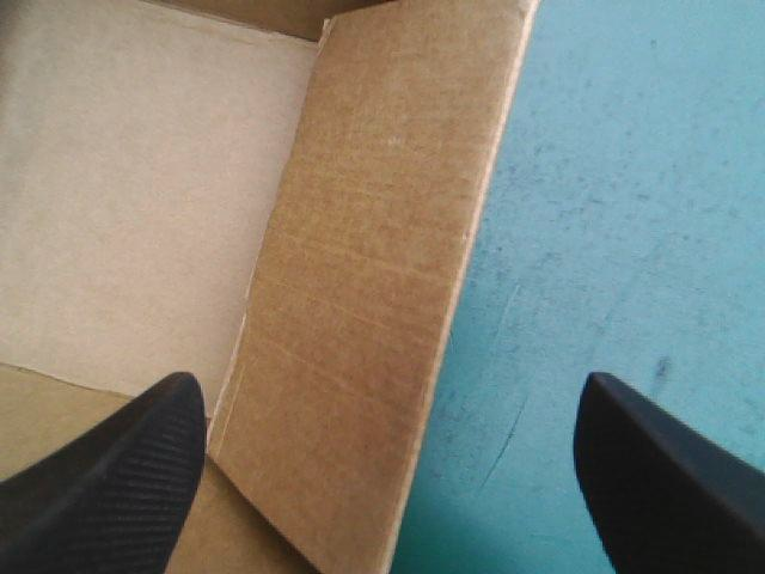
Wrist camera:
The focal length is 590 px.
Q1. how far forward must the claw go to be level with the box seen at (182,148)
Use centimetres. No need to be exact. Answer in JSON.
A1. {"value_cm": 17}

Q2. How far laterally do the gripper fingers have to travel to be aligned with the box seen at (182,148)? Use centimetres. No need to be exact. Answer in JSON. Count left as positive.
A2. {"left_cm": 9}

